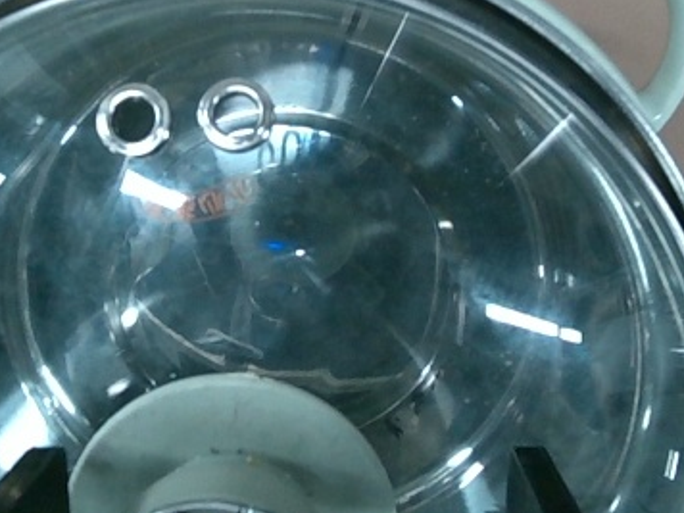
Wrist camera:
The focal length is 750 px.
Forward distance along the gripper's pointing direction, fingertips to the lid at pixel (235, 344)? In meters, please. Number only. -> 0.028
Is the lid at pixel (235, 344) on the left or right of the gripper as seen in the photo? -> left
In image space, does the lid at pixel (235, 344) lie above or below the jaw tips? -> above
